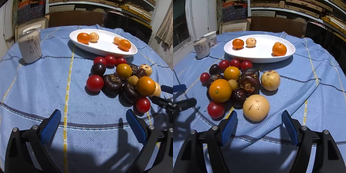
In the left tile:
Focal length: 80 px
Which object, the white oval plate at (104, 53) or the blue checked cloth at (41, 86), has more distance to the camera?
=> The white oval plate
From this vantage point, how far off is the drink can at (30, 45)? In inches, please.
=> Approx. 5.9 in
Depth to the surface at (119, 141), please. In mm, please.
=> Approx. 95 mm
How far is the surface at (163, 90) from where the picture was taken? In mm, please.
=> Approx. 150 mm
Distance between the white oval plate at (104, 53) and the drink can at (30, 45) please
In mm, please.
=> Approx. 188 mm
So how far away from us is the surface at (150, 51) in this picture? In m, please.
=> Approx. 0.338 m
